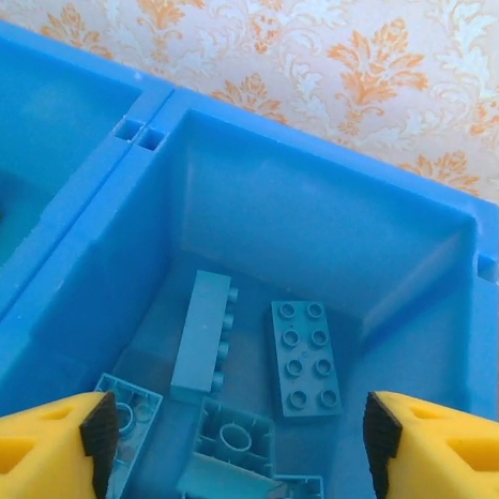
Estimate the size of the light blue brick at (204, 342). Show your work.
Actual size ≈ 6.8 cm
Edge pixels: (192, 403), (218, 274)
Size in the image = √((218 − 192)² + (403 − 274)²) = 132 px
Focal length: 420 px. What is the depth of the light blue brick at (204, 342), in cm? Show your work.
Depth = focal length × actual size / size in the image = 420 × 6.8 / 132 = 21.6 cm
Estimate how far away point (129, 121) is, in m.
0.173
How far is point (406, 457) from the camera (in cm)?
7.3
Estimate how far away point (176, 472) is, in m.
0.204
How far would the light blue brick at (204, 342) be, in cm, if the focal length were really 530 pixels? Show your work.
Depth = focal length × actual size / size in the image = 530 × 6.8 / 132 = 27.3 cm
